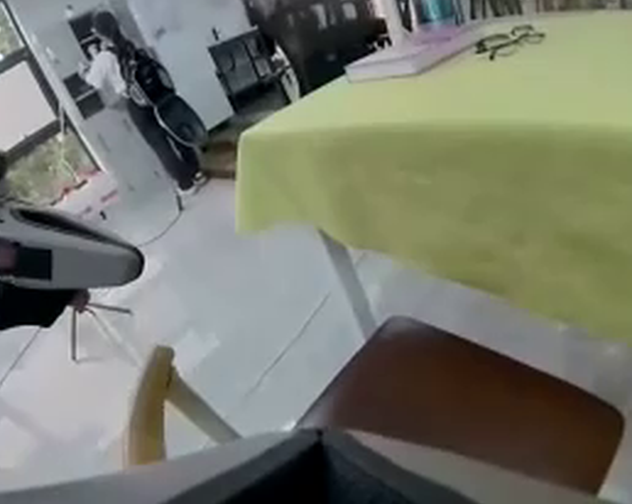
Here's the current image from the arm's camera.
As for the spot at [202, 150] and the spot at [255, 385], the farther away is the spot at [202, 150].
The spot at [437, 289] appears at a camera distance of 4.0 feet.
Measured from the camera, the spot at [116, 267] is 0.7 feet away.
